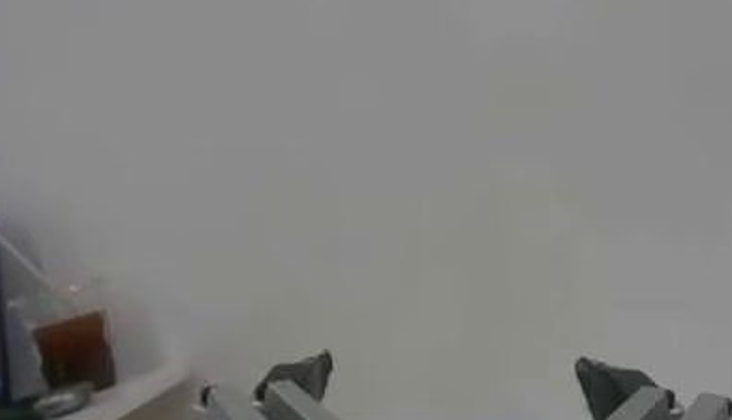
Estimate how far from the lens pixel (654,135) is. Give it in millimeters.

603 mm, roughly.

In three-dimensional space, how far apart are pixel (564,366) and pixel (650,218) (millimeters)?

Around 180 mm, point to point.

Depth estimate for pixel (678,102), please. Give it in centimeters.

59.5 cm or so.

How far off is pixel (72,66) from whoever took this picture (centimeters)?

Pixel (72,66) sits about 76.6 cm away.

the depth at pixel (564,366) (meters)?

About 0.637 m.

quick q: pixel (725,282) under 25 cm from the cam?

no

